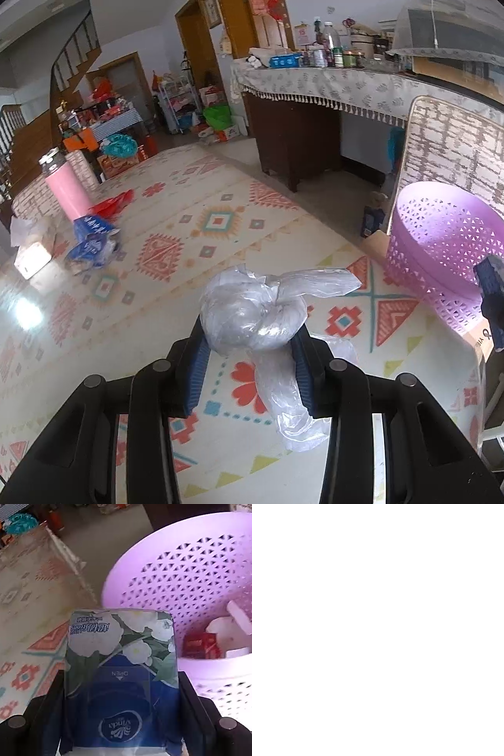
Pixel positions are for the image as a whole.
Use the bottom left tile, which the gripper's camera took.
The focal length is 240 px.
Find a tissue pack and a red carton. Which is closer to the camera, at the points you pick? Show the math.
Tissue pack: pixel (120, 676), depth ≈ 10.0 cm
Red carton: pixel (200, 646), depth ≈ 32.3 cm
Depths: 10.0 < 32.3
Answer: tissue pack
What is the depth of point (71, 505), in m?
4.082
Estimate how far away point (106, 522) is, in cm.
270.0
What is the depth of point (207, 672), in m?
0.131
